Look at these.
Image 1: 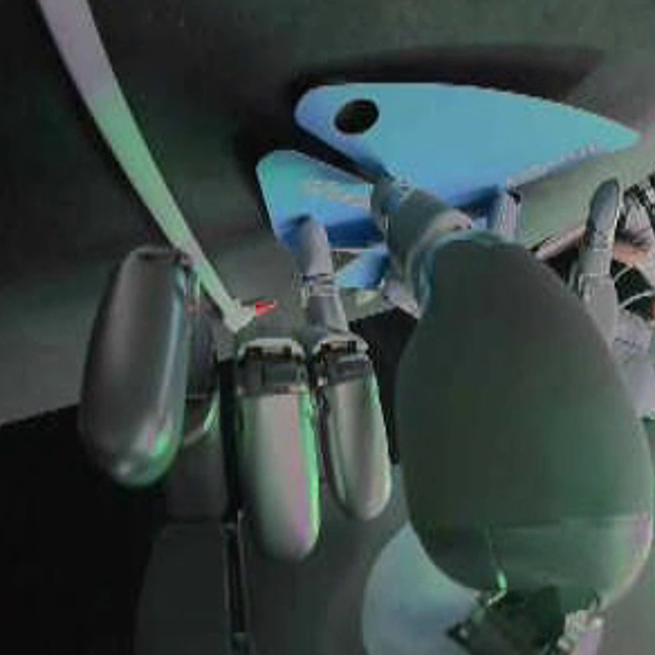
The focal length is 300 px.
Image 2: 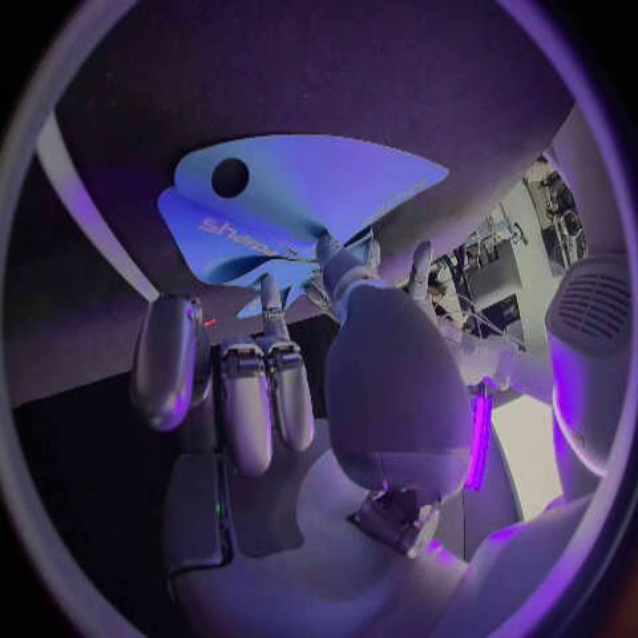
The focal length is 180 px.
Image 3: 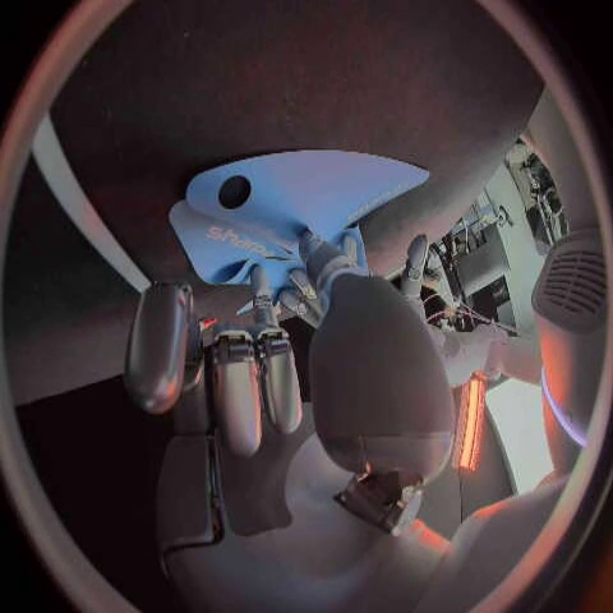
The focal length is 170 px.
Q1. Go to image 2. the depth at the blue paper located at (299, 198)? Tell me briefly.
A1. About 92 millimetres.

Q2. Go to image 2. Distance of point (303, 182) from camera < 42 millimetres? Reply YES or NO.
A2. NO

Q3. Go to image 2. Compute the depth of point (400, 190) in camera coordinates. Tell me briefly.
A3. Depth: 118 millimetres.

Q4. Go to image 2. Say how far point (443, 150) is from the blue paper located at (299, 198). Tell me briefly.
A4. roughly 104 millimetres

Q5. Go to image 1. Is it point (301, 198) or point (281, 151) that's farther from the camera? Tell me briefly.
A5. Point (301, 198), I'd say.

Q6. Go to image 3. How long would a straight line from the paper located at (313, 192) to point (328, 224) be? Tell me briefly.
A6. Roughly 41 millimetres in a straight line.

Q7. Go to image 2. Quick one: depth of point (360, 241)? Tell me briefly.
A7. 168 millimetres from the camera.

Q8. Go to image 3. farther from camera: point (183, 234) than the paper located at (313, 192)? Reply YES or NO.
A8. NO

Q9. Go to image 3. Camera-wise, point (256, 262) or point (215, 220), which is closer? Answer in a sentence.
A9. Point (215, 220) is in front.

